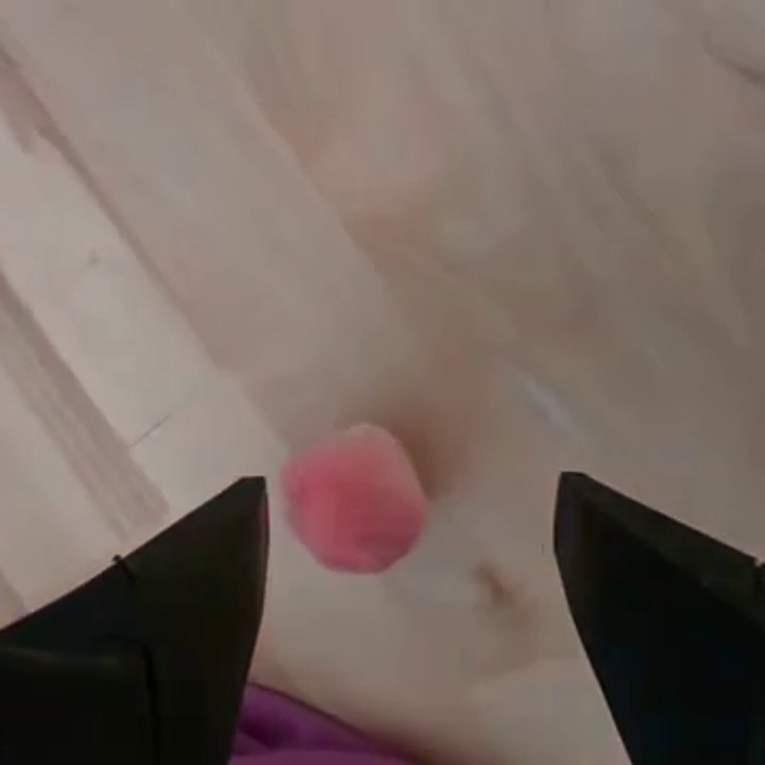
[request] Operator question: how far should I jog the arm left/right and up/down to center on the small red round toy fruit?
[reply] 0.8 cm left and 1.0 cm down.
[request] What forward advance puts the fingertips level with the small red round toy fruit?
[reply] 1.7 cm.
